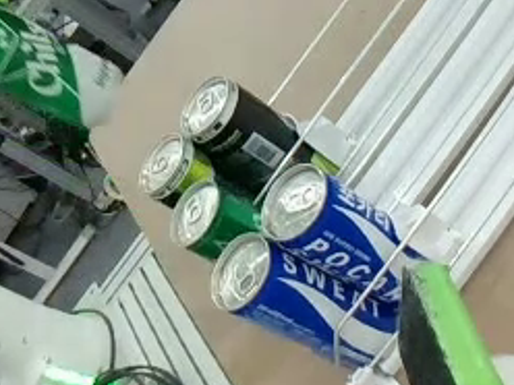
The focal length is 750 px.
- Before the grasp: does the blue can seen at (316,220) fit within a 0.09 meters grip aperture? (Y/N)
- Y
